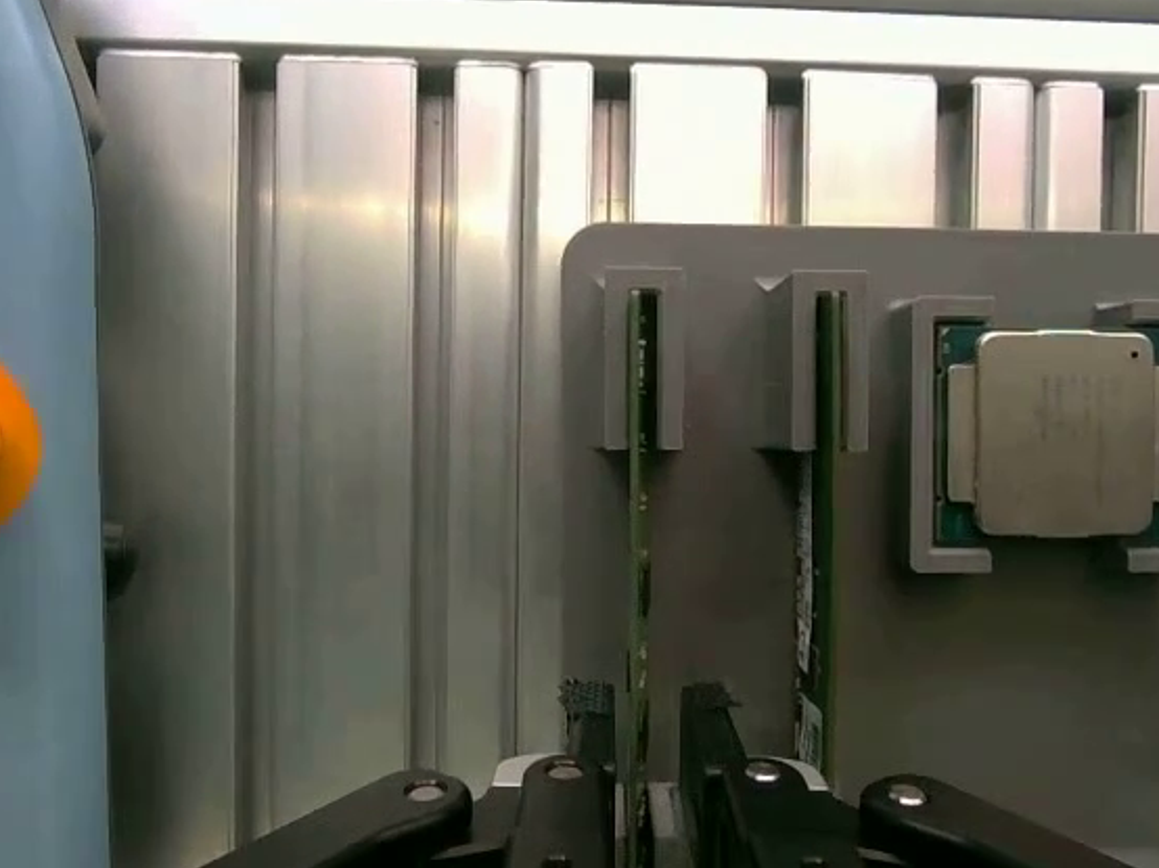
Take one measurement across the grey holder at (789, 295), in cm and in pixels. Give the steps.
True size ≈ 3.4 cm
Edge pixels: (814, 270), (814, 446)
Size in the image = 446 - 270 = 176 px
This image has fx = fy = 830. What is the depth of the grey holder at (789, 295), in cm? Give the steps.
Depth = focal length × true size / size in the image = 830 × 3.4 / 176 = 16.0 cm
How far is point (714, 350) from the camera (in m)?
0.182
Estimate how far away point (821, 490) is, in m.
0.162
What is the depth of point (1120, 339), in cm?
17.0
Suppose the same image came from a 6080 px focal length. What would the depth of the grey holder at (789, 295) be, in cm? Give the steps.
Depth = focal length × true size / size in the image = 6080 × 3.4 / 176 = 117.5 cm
